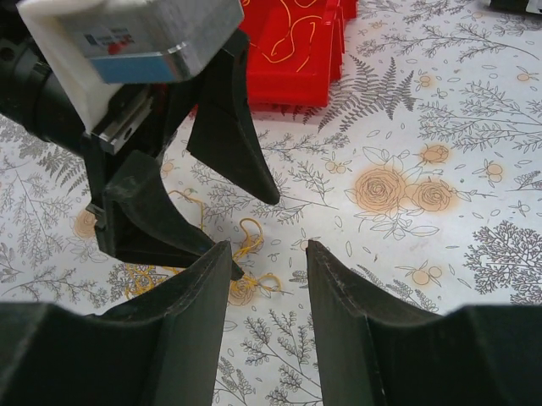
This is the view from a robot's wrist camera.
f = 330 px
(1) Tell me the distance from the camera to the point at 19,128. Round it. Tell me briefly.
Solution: Approximately 45 centimetres.
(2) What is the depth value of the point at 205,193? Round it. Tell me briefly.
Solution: The depth is 32 centimetres.
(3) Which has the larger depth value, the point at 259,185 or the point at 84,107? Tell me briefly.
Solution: The point at 259,185 is deeper.
